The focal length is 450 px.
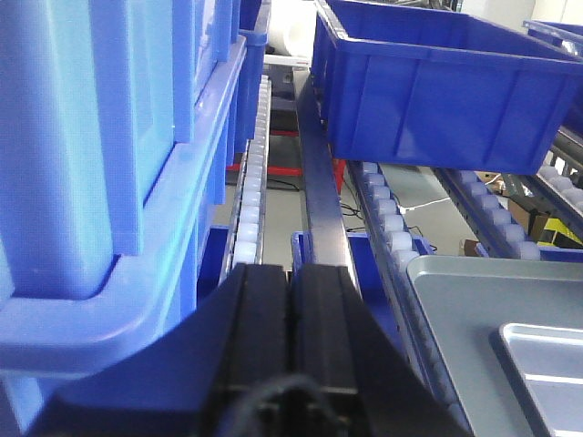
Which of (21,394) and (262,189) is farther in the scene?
(262,189)

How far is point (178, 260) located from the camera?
0.194 m

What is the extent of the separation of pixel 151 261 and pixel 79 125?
5.6 cm

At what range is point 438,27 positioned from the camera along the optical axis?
0.954 meters

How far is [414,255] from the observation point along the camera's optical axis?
485mm

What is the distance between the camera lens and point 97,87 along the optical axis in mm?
156

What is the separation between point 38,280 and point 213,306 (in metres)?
0.089

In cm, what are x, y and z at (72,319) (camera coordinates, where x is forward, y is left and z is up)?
(14.6, 6.7, -3.9)

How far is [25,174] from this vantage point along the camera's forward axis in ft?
0.443

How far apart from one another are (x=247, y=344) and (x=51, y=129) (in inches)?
3.54

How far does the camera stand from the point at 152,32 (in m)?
0.217

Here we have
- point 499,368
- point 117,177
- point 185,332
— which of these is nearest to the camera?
point 185,332

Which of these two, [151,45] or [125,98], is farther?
[151,45]

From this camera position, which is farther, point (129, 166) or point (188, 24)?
point (188, 24)

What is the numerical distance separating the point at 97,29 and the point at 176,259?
0.305ft

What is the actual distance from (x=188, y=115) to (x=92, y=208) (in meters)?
0.119

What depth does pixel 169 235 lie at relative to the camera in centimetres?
18.6

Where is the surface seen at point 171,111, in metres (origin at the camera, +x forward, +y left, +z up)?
(0.255, 0.062, 0.050)

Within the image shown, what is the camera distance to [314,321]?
3.51 inches

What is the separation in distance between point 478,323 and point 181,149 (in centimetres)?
29.1

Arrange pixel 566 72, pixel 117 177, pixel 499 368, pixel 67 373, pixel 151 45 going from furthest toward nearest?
pixel 566 72 > pixel 499 368 > pixel 151 45 > pixel 117 177 > pixel 67 373

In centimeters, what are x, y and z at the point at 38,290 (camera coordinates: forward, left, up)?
(15.2, 8.1, -3.1)

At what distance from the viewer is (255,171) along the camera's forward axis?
2.092ft
